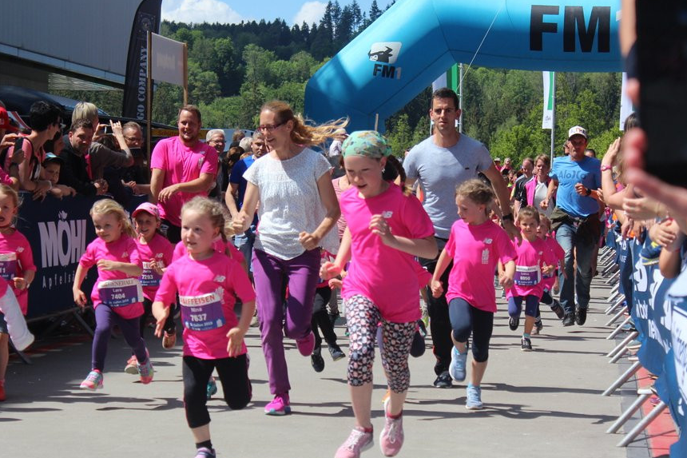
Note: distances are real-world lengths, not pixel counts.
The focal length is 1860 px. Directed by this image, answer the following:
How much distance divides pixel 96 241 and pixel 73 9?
2043 inches

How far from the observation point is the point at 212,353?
1039 cm

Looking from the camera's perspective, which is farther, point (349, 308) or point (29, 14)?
point (29, 14)

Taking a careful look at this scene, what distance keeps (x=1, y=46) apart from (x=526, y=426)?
150ft

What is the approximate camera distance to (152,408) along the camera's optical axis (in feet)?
44.8

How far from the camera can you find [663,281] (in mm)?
8919

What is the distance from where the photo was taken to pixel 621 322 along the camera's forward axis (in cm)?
2374

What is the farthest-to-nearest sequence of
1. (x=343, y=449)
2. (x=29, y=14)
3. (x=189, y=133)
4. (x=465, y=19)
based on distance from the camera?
(x=29, y=14) > (x=465, y=19) > (x=189, y=133) > (x=343, y=449)

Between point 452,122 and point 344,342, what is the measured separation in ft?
20.1

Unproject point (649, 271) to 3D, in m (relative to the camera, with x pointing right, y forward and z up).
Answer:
(1.75, 10.61, -0.24)

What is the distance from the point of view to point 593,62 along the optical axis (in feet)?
97.2

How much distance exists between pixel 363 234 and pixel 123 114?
1516 inches

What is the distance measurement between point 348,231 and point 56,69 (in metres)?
57.2

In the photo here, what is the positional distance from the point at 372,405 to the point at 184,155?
410 cm

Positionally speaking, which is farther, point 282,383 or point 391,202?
point 282,383

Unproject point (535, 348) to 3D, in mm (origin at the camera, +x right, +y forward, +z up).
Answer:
(2090, 20215, -1303)

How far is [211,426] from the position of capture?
12546 millimetres

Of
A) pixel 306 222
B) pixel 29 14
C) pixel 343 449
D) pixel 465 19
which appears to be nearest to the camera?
pixel 343 449

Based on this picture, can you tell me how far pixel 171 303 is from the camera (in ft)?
35.9

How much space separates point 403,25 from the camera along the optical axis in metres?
29.9

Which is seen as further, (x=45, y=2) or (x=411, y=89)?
(x=45, y=2)

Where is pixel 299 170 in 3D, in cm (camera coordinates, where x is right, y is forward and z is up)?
(-31, 1319, 41)

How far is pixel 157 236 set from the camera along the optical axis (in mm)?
15733
